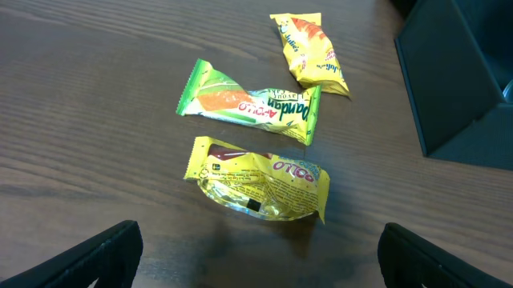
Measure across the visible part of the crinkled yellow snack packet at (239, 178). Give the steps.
Actual size ≈ 10.3 cm
Edge pixels: (188, 166), (325, 200)
Size in pixels = √((325 − 188)² + (200 − 166)²) = 141 px
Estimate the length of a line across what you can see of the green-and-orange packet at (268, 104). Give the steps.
Actual size ≈ 11.9 cm
Edge pixels: (186, 85), (317, 116)
Size in pixels = √((317 − 186)² + (116 − 85)²) = 135 px
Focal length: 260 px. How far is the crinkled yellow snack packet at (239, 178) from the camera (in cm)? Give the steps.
Depth = focal length × actual size / size in pixels = 260 × 10.3 / 141 = 19.0 cm
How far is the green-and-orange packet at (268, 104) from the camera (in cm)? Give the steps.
Depth = focal length × actual size / size in pixels = 260 × 11.9 / 135 = 22.9 cm
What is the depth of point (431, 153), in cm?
23.6
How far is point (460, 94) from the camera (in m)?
0.208
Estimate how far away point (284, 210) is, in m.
0.186
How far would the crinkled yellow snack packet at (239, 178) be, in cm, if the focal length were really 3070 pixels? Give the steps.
Depth = focal length × actual size / size in pixels = 3070 × 10.3 / 141 = 224.3 cm
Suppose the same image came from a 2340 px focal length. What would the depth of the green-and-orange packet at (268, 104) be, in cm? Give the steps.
Depth = focal length × actual size / size in pixels = 2340 × 11.9 / 135 = 206.3 cm
